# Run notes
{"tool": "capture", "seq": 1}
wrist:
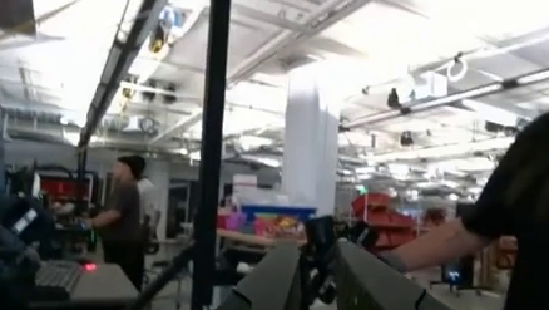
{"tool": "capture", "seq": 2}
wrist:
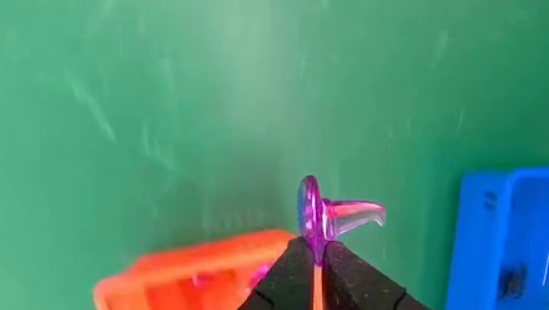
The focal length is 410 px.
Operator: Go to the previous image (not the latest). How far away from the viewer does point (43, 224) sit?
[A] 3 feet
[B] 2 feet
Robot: [B] 2 feet
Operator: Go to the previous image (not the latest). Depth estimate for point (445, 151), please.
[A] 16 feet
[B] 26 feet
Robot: [A] 16 feet
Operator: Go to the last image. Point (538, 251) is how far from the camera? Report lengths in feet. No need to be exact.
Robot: 1 foot
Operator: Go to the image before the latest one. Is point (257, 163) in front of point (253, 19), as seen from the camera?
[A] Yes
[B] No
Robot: [B] No
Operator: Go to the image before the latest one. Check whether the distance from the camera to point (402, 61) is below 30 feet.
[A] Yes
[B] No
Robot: [A] Yes
